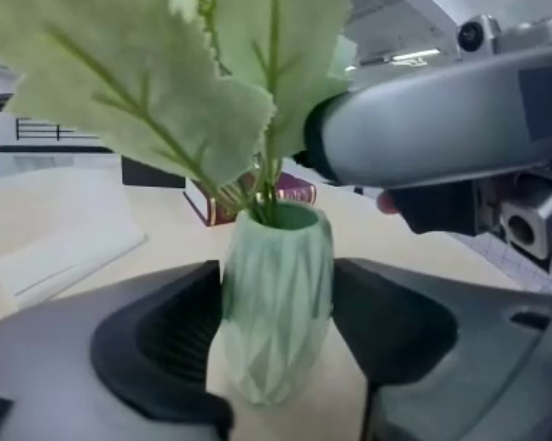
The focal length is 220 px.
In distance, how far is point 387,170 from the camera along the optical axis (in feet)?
0.16

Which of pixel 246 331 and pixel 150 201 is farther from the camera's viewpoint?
pixel 150 201

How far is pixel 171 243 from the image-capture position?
270 millimetres

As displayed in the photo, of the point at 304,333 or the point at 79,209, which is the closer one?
the point at 304,333

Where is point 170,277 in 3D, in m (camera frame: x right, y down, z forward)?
(-0.037, 0.022, 0.075)

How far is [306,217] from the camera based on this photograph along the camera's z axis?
0.10m

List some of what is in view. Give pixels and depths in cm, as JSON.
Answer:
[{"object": "green vase", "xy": [278, 285], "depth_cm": 8.0}]

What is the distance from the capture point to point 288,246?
7.7 centimetres

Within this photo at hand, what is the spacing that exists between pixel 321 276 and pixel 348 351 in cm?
12.1

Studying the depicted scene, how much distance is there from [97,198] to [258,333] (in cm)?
41.7

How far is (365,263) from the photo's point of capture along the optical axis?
3.37 inches

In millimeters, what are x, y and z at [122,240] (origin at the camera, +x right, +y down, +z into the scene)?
(-180, 32, 234)

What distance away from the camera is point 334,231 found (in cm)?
34.9

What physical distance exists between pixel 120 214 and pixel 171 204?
0.296ft

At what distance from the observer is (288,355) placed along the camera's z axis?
0.299 feet

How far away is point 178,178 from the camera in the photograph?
0.44 metres

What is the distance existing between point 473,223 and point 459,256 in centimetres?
24.1

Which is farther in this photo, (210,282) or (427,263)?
(427,263)
